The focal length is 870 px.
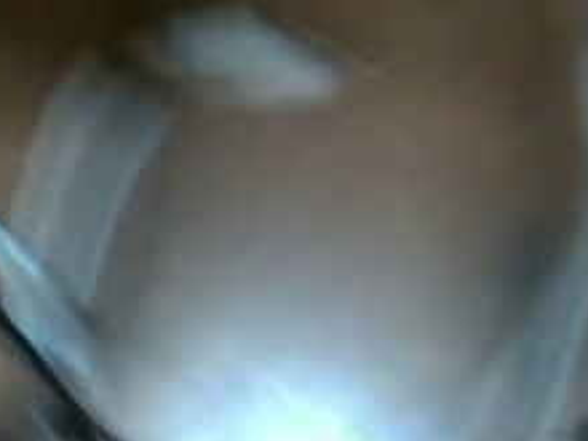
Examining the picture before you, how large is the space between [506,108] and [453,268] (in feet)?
0.12

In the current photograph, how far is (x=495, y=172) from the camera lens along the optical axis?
18.7 centimetres

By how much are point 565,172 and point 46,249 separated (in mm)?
109

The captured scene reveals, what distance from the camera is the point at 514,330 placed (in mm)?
195

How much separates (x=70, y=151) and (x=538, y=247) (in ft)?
0.33

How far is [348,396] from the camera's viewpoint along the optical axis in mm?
193

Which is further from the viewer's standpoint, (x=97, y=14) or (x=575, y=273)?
(x=575, y=273)

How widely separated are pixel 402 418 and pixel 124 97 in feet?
0.30

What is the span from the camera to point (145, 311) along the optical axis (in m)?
0.18

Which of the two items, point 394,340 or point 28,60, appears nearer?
point 28,60

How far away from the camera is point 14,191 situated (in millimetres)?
174

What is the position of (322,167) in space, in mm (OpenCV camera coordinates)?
(5, -11, 182)

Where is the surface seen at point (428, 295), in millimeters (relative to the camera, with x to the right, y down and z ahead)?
(28, 16, 191)

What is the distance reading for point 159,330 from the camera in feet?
0.60

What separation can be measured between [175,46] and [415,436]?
0.10 metres

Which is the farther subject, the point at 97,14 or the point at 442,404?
the point at 442,404

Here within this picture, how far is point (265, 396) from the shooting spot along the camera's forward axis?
190 mm

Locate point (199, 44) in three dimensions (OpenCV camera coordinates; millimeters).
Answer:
(-19, -35, 174)

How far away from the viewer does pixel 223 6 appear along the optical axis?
0.568 ft

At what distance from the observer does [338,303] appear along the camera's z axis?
0.19m

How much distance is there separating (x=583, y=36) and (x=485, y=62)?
0.067 ft
